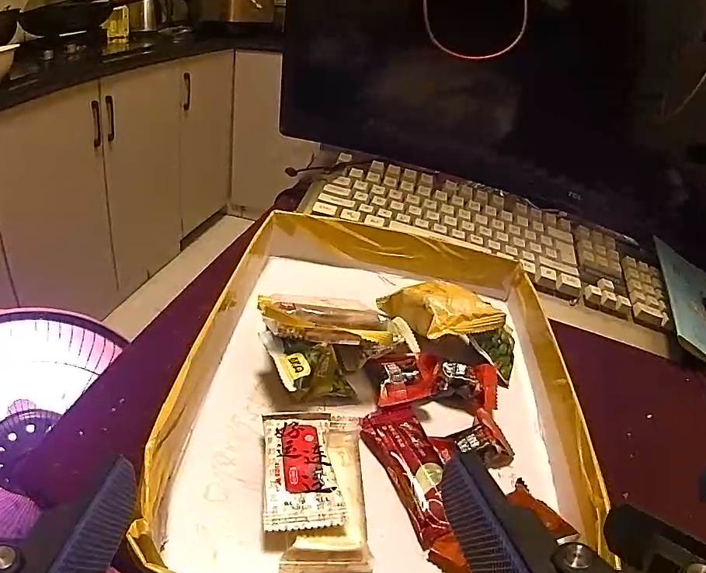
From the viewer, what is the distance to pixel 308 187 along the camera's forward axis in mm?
509

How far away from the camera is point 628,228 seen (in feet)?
1.69

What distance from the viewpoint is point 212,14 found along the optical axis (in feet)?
5.20

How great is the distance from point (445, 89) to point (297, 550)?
0.47 meters

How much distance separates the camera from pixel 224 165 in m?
1.76

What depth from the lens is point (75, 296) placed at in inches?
43.49

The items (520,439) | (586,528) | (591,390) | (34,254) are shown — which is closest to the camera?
(586,528)

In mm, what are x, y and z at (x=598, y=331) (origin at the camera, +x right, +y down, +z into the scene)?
(234, 38, 412)

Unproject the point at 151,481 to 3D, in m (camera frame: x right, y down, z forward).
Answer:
(-0.085, 0.083, 0.179)

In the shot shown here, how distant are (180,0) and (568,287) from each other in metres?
1.99

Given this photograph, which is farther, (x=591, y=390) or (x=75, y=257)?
(x=75, y=257)

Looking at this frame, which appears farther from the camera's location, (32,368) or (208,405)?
(32,368)

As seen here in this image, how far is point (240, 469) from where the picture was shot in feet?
0.76

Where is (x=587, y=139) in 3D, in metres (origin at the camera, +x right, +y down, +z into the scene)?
(0.266, -0.167, 0.475)

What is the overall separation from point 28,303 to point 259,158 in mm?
1085

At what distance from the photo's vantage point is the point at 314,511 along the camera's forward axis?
0.673 feet

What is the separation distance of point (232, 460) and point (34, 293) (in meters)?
0.98

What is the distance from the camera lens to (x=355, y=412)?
28.1 cm

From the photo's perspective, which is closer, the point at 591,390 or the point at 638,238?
the point at 591,390

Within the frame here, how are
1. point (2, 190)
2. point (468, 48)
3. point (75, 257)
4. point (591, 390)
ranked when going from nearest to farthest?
point (591, 390), point (468, 48), point (2, 190), point (75, 257)

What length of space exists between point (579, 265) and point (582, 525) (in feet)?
1.01

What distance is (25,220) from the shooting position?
865mm

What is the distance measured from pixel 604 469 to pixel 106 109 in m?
1.22
